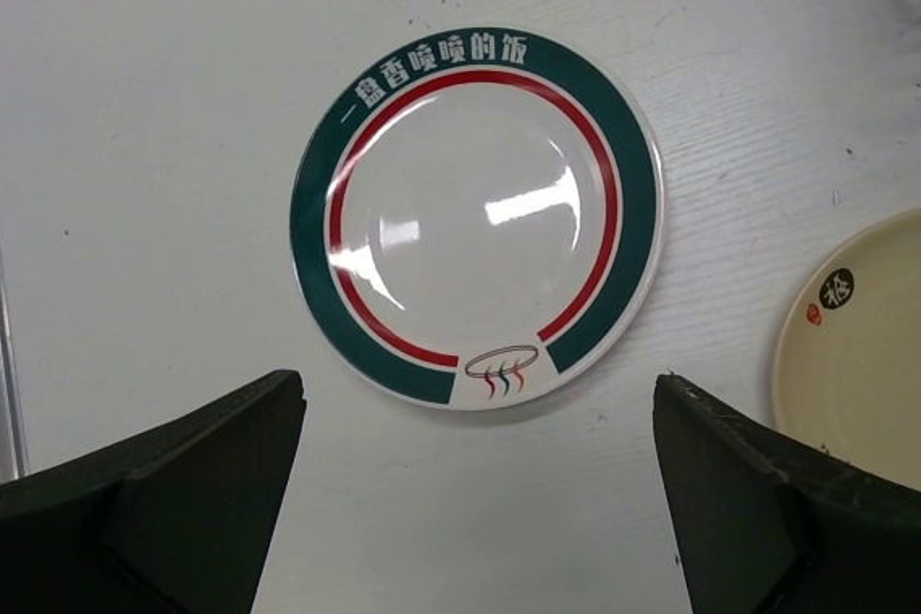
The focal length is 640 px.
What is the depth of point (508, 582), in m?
0.295
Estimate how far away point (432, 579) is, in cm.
30.3
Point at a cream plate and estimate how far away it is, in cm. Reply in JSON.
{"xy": [902, 354], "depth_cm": 26.6}
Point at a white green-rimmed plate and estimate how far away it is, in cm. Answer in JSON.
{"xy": [479, 204], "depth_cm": 30.6}
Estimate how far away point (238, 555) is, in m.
0.115
